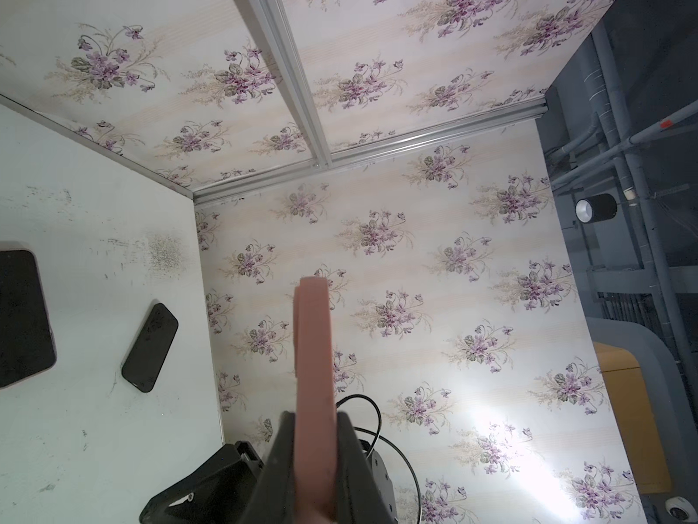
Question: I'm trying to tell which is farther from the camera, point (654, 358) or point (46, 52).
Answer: point (654, 358)

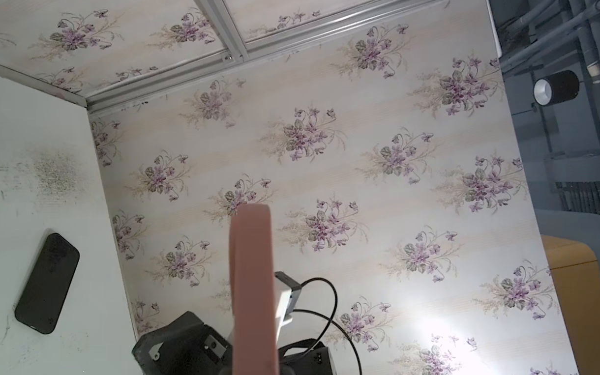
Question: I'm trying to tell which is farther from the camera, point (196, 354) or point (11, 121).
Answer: point (11, 121)

